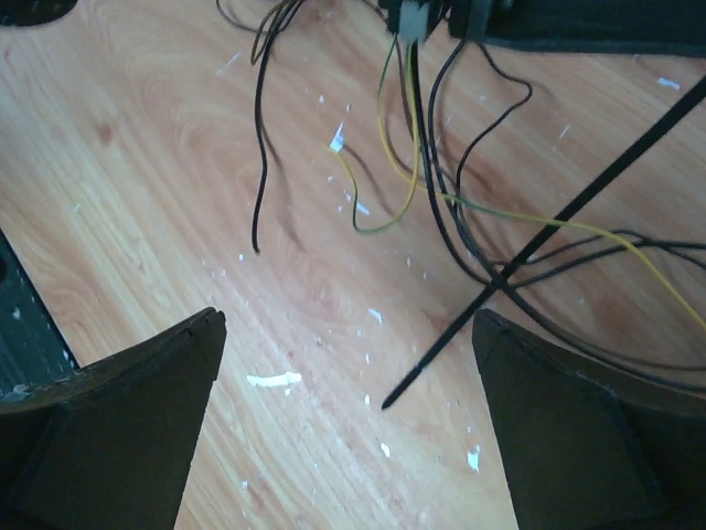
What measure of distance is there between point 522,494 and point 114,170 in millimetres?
301

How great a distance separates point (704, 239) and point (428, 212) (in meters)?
0.120

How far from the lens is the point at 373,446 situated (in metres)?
0.221

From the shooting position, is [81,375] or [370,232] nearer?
[81,375]

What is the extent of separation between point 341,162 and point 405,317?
9.2cm

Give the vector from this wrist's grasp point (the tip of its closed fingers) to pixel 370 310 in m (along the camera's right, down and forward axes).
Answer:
(0.017, 0.006, 0.078)

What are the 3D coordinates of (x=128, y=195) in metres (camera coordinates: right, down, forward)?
(-0.148, -0.044, 0.286)

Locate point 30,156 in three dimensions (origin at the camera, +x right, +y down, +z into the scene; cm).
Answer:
(-24.0, -8.0, 31.9)

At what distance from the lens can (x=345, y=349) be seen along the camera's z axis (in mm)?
230

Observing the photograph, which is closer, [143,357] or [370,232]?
[143,357]

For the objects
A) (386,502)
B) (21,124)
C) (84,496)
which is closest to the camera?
(84,496)

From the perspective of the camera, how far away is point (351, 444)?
0.225m

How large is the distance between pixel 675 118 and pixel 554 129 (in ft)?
0.163

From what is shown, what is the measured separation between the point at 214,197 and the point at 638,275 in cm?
23.0

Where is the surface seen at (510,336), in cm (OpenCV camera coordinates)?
(4.3, 2.0, 11.6)

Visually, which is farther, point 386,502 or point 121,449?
point 386,502

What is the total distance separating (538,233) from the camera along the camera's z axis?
0.671 feet

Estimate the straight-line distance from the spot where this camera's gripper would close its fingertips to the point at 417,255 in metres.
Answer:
0.087

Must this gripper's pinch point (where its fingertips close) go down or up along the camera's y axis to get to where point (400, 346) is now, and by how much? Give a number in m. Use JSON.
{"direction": "down", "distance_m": 0.024}

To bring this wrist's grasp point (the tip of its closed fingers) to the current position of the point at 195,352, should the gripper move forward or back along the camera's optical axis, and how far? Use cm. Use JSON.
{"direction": "back", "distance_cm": 2.7}

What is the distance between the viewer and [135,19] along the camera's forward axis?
0.297m

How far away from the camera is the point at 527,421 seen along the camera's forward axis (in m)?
0.103

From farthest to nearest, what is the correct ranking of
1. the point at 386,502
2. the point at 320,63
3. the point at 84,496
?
the point at 320,63, the point at 386,502, the point at 84,496

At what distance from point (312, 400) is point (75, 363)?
182mm

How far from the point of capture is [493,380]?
12.8 cm

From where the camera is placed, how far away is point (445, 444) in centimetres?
21.0

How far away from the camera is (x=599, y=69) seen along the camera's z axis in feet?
0.662
